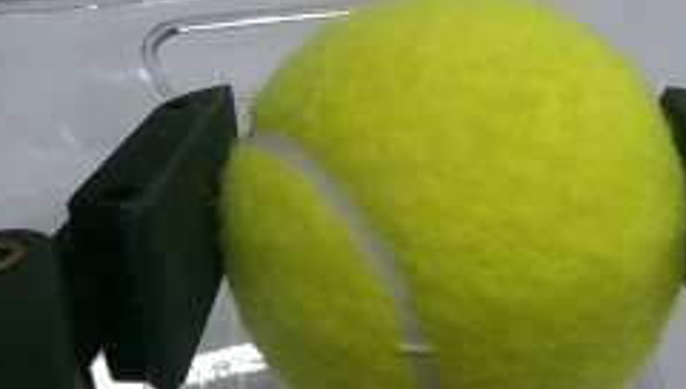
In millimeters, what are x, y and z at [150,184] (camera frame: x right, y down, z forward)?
(-24, -1, 81)

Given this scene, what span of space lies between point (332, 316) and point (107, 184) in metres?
0.033

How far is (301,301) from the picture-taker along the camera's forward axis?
0.084 meters

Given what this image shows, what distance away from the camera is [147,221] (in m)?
0.078

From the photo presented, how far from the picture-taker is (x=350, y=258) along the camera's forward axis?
7.9 centimetres

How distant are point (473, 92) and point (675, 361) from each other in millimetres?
134

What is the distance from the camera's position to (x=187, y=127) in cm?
9.6

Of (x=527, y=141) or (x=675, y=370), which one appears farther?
(x=675, y=370)

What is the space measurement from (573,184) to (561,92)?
1.2cm

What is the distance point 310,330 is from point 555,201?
1.45 inches

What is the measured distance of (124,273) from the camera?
7.9cm

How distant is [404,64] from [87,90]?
14.8 centimetres

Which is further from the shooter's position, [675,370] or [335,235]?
[675,370]

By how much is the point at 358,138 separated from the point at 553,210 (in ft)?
0.085

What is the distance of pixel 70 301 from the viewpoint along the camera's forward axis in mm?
72

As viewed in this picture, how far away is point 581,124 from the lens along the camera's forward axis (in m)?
0.077

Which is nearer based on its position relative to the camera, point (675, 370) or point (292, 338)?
point (292, 338)

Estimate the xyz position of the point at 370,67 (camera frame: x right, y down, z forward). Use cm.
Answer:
(0.4, -1.7, 8.2)

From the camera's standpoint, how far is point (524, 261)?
0.073 metres

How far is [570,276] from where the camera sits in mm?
74

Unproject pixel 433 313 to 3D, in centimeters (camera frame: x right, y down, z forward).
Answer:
(1.1, 1.5, 7.6)
